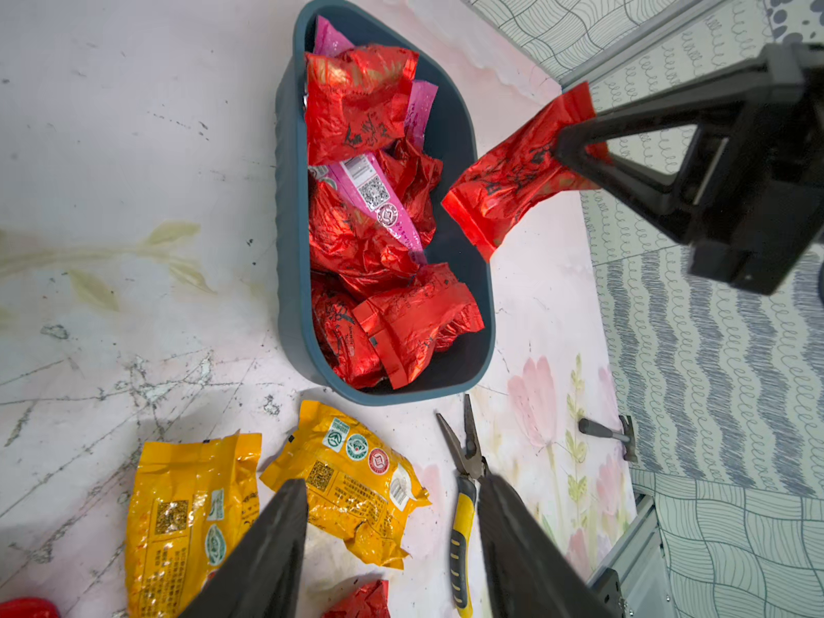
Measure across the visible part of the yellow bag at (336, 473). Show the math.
Real size ≈ 9.6 cm
Edge pixels: (290, 440), (405, 524)
Size in pixels = √((405 − 290)² + (524 − 440)²) = 142 px
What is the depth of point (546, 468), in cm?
40.5
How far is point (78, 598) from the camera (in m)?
0.154
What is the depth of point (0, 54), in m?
0.166
